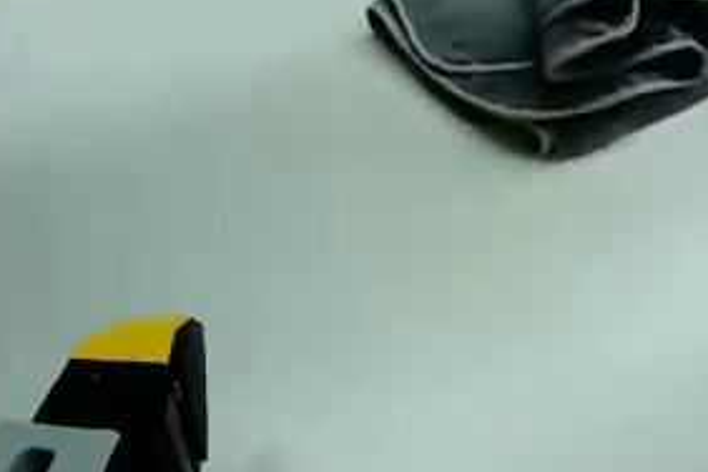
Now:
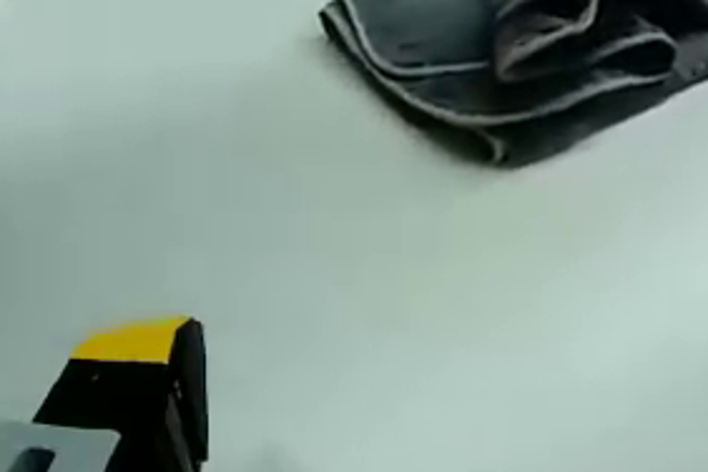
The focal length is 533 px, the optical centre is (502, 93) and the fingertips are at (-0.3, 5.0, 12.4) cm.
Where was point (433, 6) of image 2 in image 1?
[477, 8]
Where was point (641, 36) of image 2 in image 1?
[674, 43]
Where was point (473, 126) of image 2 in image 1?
[522, 120]
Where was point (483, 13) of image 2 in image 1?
[526, 17]
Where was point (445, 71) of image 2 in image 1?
[493, 69]
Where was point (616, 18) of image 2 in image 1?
[651, 26]
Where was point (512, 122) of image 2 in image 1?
[558, 118]
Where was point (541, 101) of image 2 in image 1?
[584, 100]
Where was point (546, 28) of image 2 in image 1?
[592, 32]
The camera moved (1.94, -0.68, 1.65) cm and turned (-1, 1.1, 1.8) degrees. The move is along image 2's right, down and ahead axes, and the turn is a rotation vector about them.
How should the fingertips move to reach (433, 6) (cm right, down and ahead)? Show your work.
Same point in image 1: (477, 8)
Lens distortion: small
Without the rotation = (477, 8) rotated by (1, -1.1, -1.8) degrees = (464, -1)
Parallax in x = 464 - 433 = 31 px
Pixels from centre = 464 - 502 = -38 px
Depth = (focal length · move right - pixels from centre · move ahead) / parallax = (533 · 1.94 - (-38) · 1.65) / 31 = (1034.02 - (-62.7)) / 31 = 1096.72 / 31 = 35.4 cm
Right of the camera ≈ -4.7 cm
Down from the camera ≈ -5.9 cm
From the fingertips = (right, down, depth) - fingertips = (-4.7, -5.9, 35.4) - (-0.3, 5.0, 12.4) = (-4.4, -10.9, 23.0) cm
Between the fingers? no
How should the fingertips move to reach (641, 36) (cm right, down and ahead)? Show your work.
Same point in image 1: (674, 43)
Lens distortion: too large to triangulate
Depth ≈ 31.0 cm
Right of the camera ≈ 8.3 cm
Down from the camera ≈ -3.4 cm
From the fingertips = (right, down, depth) - fingertips = (8.3, -3.4, 31.0) - (-0.3, 5.0, 12.4) = (8.6, -8.4, 18.6) cm
Between the fingers? no
